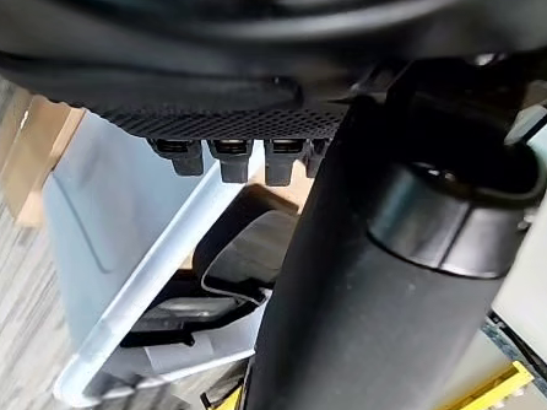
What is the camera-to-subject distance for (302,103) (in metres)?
0.069

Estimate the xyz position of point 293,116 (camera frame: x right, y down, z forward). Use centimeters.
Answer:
(0.5, -2.0, 8.4)

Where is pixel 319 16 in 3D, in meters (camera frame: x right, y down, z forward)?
(0.006, -0.026, 0.052)

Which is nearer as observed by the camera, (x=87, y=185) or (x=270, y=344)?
(x=270, y=344)

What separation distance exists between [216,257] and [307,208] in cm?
36.1

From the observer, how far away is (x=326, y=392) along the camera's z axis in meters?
0.081

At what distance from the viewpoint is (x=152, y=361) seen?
1.704ft

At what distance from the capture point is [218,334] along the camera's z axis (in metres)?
0.645

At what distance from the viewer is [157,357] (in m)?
0.529

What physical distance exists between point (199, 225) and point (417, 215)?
0.293 meters

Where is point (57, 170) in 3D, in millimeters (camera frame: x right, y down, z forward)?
(-328, -52, 562)

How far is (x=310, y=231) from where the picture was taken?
7.4 centimetres

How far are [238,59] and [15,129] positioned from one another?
709 mm

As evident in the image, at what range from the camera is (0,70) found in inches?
2.43

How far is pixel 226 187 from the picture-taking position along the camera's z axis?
32.1 centimetres

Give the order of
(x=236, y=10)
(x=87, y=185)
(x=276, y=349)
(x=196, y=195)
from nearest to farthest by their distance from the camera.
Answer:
(x=236, y=10) → (x=276, y=349) → (x=196, y=195) → (x=87, y=185)

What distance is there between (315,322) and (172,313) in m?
0.510

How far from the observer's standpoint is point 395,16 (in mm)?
51

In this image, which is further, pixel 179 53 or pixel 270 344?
pixel 270 344

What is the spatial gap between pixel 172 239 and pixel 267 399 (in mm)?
279

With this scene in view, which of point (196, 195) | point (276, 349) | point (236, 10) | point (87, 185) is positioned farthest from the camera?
point (87, 185)

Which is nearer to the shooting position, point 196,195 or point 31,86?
point 31,86

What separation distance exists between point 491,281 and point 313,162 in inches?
3.73
